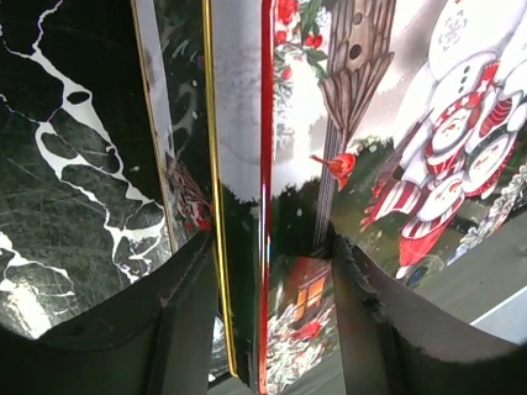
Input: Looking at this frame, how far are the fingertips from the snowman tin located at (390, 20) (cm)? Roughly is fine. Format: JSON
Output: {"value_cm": 7}
